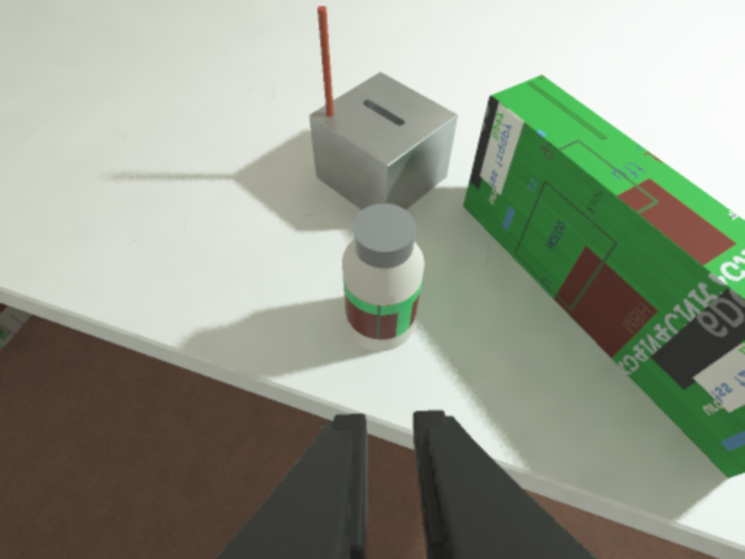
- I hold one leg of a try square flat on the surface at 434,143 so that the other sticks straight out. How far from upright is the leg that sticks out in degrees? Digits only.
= 89
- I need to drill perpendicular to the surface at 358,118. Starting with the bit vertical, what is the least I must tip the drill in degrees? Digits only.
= 0
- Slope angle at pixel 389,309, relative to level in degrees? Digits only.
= 90
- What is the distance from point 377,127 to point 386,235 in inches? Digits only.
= 4.8
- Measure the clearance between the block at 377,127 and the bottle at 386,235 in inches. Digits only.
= 2.2
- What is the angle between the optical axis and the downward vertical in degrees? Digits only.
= 34
